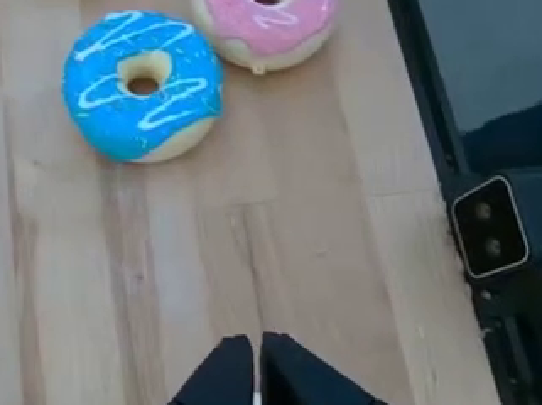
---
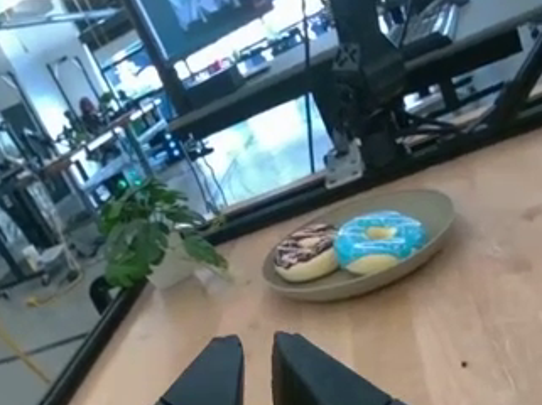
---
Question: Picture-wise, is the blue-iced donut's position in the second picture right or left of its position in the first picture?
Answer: right

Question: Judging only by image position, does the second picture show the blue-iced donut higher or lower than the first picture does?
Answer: lower

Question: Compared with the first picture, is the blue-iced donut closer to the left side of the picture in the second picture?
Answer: no

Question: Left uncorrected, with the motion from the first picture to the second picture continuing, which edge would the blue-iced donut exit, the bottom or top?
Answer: bottom

